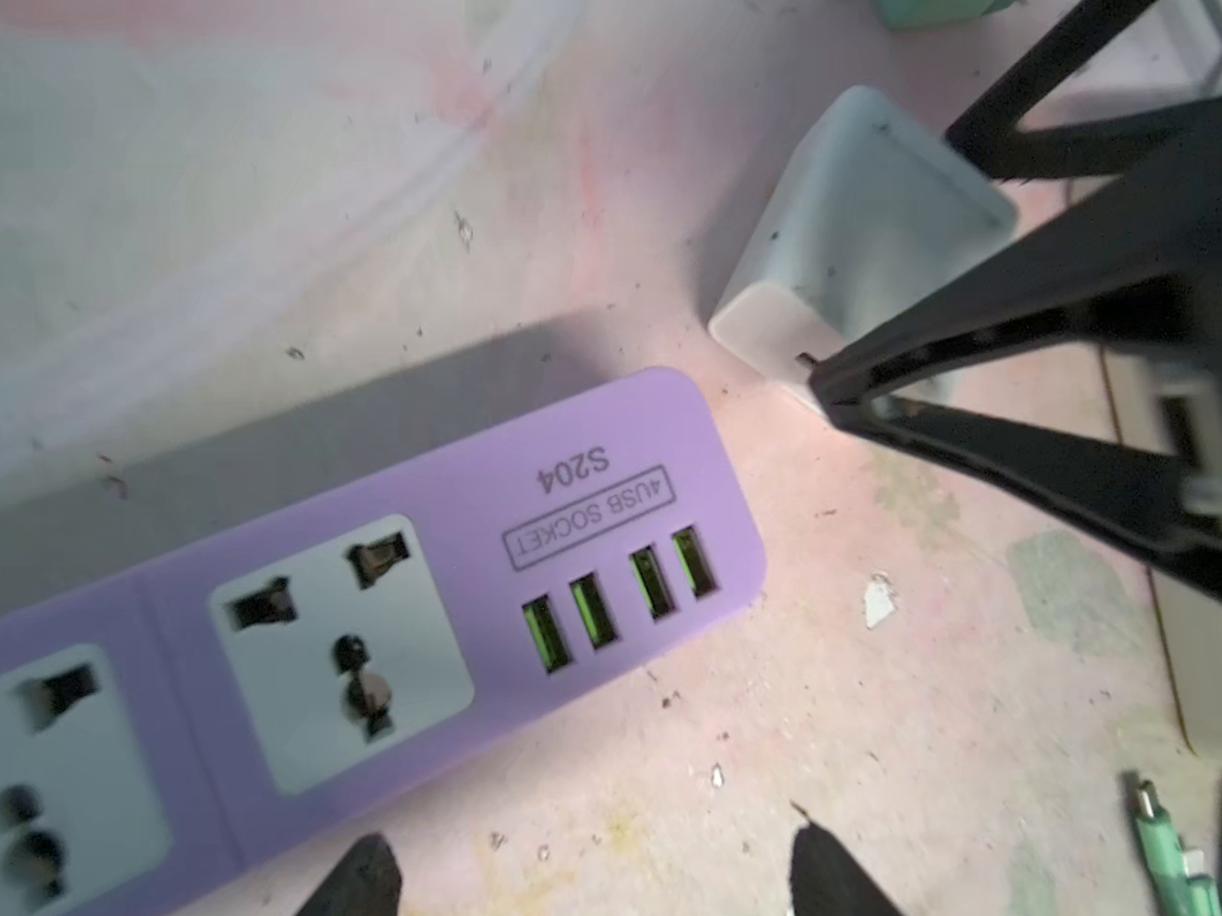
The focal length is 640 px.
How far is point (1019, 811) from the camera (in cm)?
16.8
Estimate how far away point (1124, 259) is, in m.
0.079
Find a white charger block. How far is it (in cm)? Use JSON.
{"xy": [883, 215], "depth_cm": 13.6}
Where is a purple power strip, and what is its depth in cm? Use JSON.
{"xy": [533, 505], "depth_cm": 11.6}
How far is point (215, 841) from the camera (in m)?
0.096
